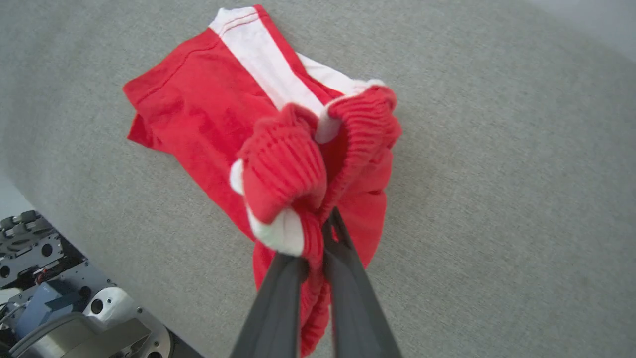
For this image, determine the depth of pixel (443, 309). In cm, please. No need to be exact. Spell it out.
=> twenty centimetres
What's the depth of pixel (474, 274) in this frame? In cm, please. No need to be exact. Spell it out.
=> twenty centimetres
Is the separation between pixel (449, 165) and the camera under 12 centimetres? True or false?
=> false
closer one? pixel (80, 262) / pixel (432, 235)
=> pixel (432, 235)
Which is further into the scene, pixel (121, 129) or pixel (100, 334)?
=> pixel (100, 334)
